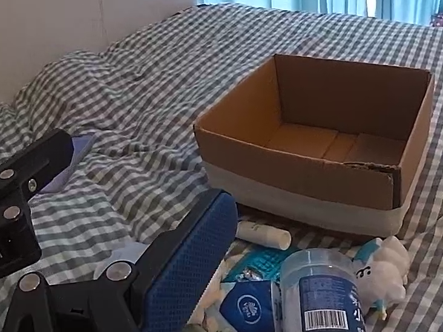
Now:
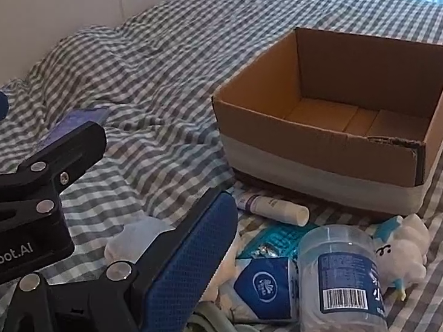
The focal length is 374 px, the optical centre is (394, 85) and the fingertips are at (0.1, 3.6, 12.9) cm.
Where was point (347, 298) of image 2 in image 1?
[328, 319]
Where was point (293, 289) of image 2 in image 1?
[277, 311]
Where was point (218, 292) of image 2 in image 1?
[204, 315]
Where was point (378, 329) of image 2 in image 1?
out of view
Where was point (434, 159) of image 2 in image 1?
[412, 181]
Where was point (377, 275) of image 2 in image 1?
[357, 296]
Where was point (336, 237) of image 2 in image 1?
[316, 260]
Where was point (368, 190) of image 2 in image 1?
[347, 213]
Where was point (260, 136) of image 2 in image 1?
[241, 163]
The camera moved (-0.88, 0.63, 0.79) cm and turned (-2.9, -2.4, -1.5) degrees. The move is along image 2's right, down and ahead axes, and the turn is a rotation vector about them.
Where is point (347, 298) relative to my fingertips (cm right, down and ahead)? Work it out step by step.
Match in image 1: (328, 319)
Lens distortion: too large to triangulate
Depth by eye ≈ 21.1 cm
Right of the camera ≈ -3.0 cm
Down from the camera ≈ 13.7 cm
Offset = (right, down, depth) - fingertips = (-3.0, 13.7, 21.1) - (0.1, 3.6, 12.9) = (-3.1, 10.1, 8.2) cm
Between the fingers? no
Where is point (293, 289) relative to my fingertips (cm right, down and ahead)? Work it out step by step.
Match in image 1: (277, 311)
Lens distortion: too large to triangulate
Depth by eye ≈ 24.7 cm
Right of the camera ≈ -7.7 cm
Down from the camera ≈ 15.5 cm
Offset = (right, down, depth) - fingertips = (-7.7, 15.5, 24.7) - (0.1, 3.6, 12.9) = (-7.8, 11.9, 11.8) cm
Between the fingers? no
